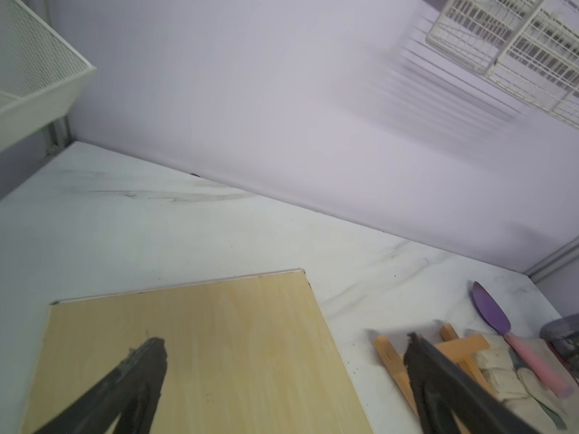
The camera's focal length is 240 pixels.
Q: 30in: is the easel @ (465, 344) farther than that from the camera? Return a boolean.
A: false
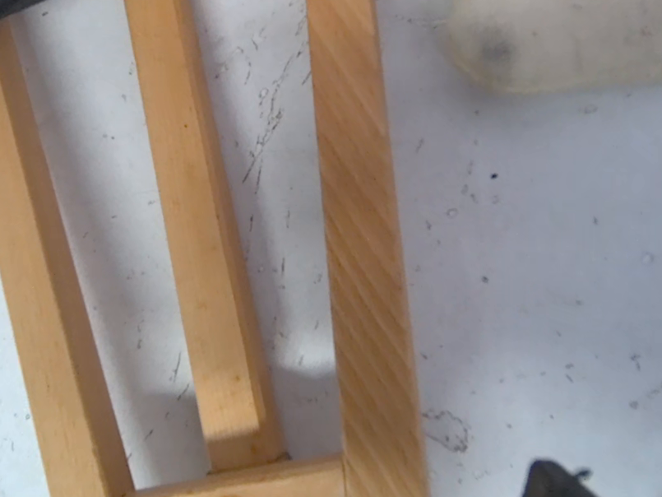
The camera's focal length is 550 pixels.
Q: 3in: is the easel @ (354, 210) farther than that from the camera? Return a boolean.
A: true
